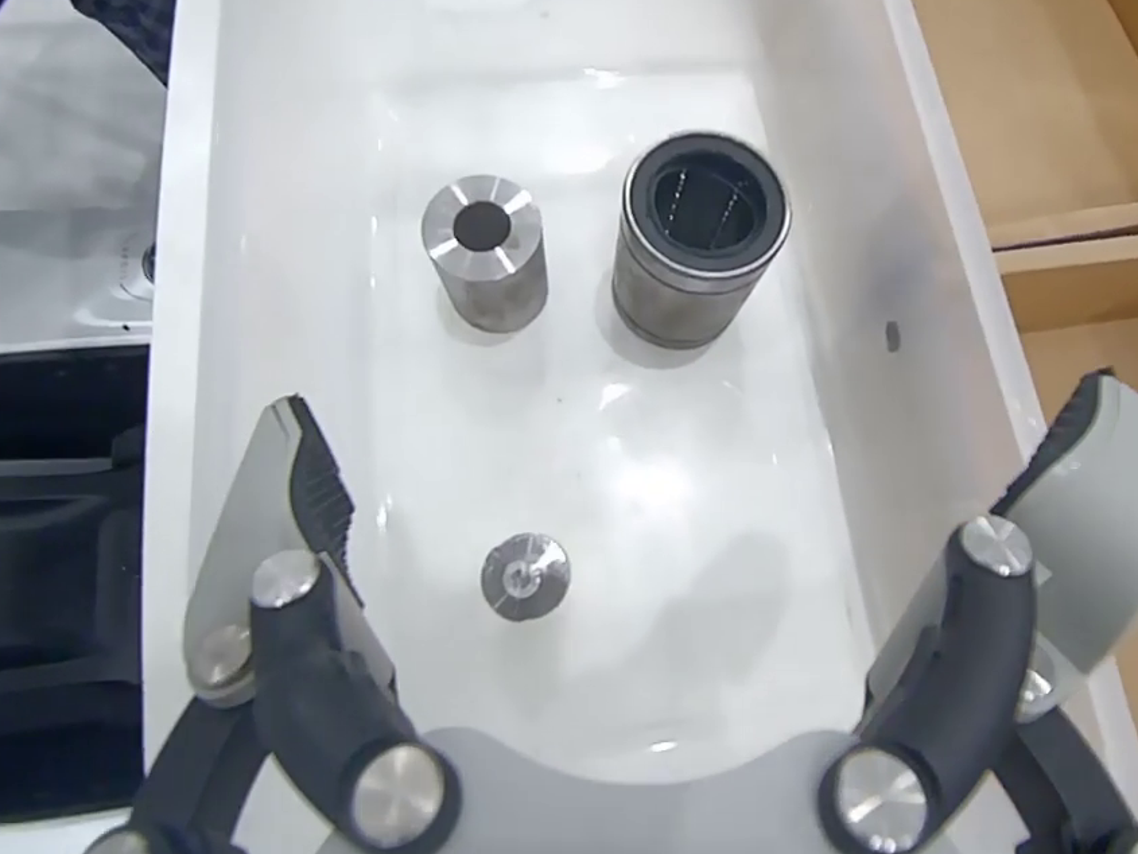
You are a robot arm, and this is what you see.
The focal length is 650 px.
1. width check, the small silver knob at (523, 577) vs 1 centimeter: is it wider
Yes
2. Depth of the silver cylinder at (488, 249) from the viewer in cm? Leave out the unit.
20.2
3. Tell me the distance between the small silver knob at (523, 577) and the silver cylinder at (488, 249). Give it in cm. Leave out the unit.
9.9
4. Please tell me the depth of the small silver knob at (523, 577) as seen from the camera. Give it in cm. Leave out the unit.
18.7
